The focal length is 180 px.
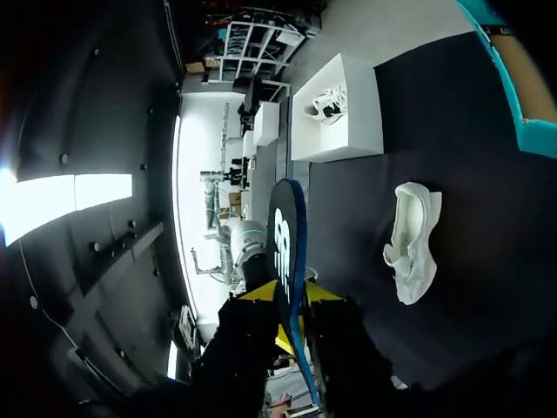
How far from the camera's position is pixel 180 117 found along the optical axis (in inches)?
142.66

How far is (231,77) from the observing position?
3552 mm

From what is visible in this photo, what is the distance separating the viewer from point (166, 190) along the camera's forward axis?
388.9 cm

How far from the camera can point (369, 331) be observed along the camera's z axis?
1.679ft

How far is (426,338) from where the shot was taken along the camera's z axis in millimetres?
300

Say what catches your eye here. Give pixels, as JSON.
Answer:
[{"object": "insole", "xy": [282, 236]}]

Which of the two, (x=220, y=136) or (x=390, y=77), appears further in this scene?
(x=220, y=136)

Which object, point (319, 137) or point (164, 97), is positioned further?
point (164, 97)

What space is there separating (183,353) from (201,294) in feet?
6.647

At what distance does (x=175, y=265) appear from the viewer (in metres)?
4.282

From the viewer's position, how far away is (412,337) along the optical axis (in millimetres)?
340

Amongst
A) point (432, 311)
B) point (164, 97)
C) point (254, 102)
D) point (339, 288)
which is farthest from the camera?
point (164, 97)

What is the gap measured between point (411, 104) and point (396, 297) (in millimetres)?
537

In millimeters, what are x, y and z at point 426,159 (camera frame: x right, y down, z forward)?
(321, -130, 336)

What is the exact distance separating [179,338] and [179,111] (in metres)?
5.785

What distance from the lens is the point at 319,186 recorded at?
828 millimetres

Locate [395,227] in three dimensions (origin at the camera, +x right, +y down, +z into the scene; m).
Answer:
(0.224, 0.029, 0.349)

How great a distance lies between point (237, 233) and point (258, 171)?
69.37 inches
